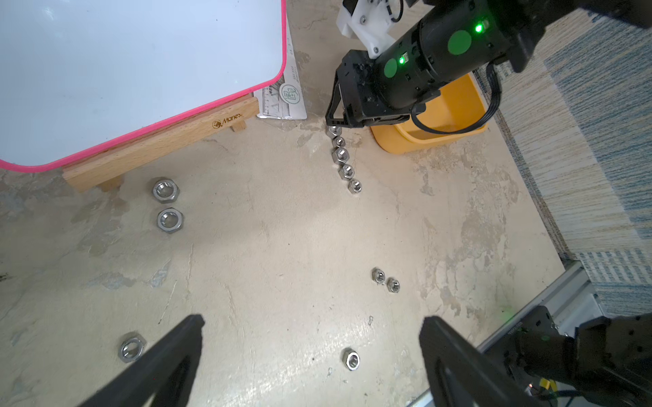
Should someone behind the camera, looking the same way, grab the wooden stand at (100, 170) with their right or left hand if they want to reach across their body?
right
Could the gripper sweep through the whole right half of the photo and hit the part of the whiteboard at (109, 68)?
no
